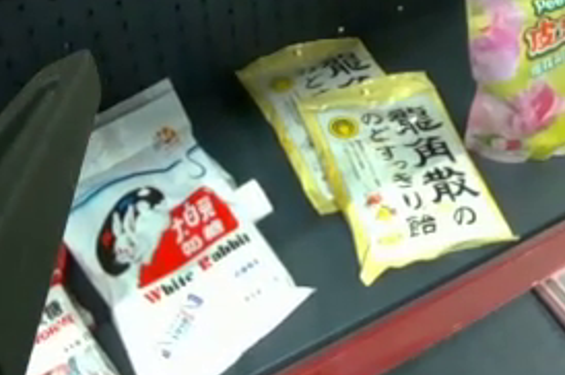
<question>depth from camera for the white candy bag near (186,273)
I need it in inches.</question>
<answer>Roughly 19.5 in</answer>
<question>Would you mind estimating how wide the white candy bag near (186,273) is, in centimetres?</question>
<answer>Roughly 14.4 cm</answer>
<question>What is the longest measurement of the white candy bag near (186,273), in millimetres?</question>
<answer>Roughly 228 mm</answer>
